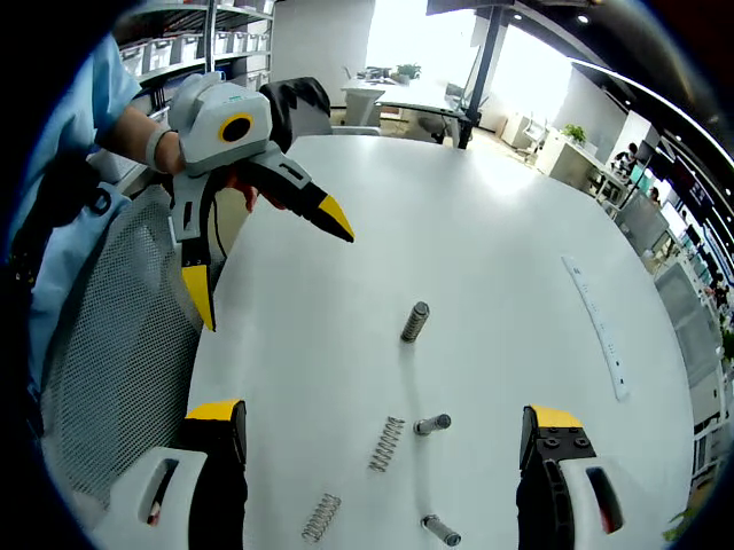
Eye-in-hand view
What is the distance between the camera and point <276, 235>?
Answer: 316 millimetres.
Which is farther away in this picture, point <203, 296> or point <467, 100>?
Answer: Farther: point <467, 100>
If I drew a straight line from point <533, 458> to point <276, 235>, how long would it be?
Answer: Straight line: 355 millimetres.
